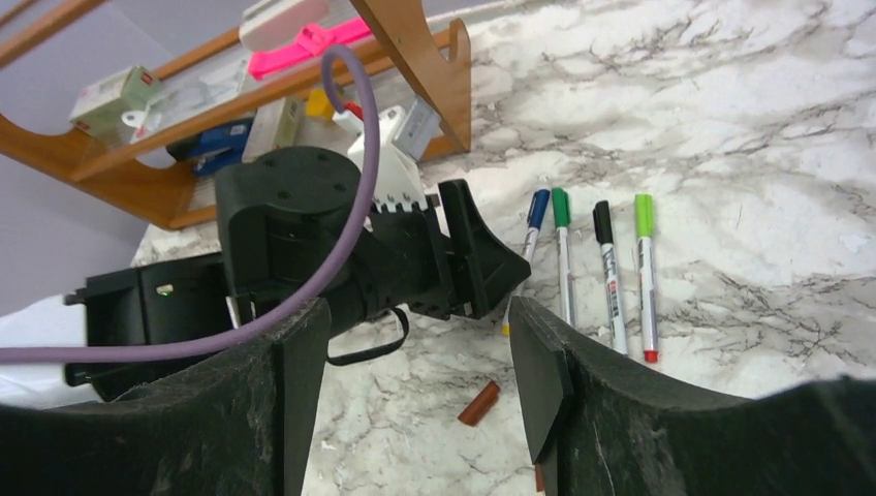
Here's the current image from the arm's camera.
<question>Which horizontal direction must the green pen cap at [643, 198] itself travel to be centred in the picture?</question>
<answer>left</answer>
<question>So in this frame, is the gripper off to the left or the right of the blue cap at [542, 195]?</question>
<answer>left</answer>
